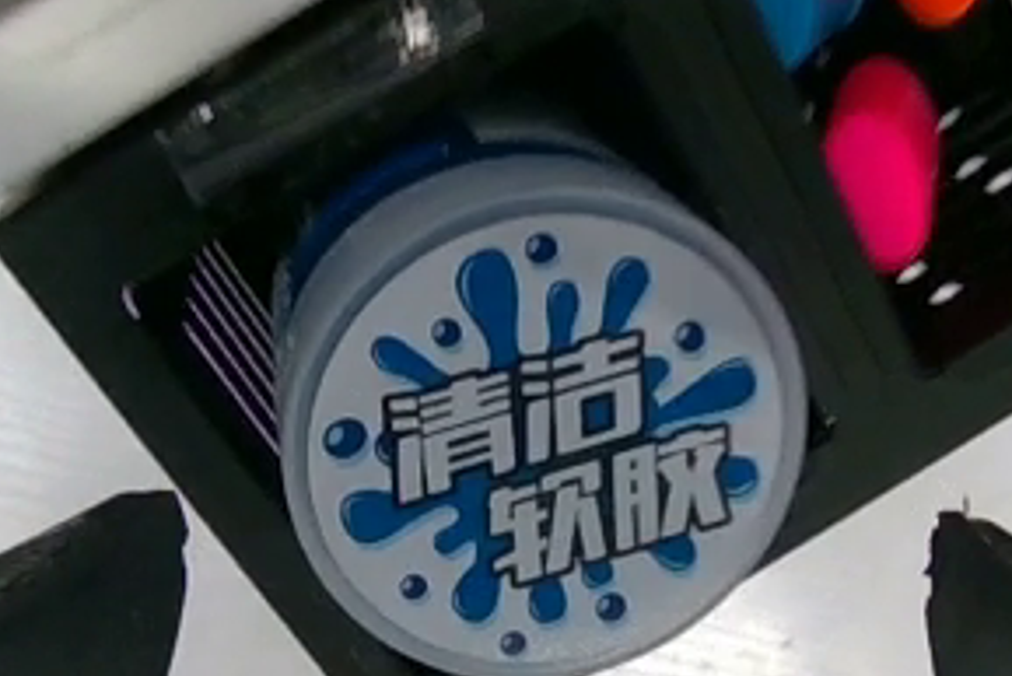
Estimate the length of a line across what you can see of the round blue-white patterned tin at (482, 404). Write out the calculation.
Real span: about 6.4 cm
Edges: (281, 404), (807, 404)
Apparent span = 807 - 281 = 526 px
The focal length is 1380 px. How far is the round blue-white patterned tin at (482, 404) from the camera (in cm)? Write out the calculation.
Distance = focal length * real span / apparent span = 1380 * 6.4 / 526 = 16.8 cm
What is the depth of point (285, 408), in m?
0.161
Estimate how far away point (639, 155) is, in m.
0.201
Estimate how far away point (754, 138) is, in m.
0.195
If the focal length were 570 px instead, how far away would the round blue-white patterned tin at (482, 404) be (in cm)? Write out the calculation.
Distance = focal length * real span / apparent span = 570 * 6.4 / 526 = 6.9 cm
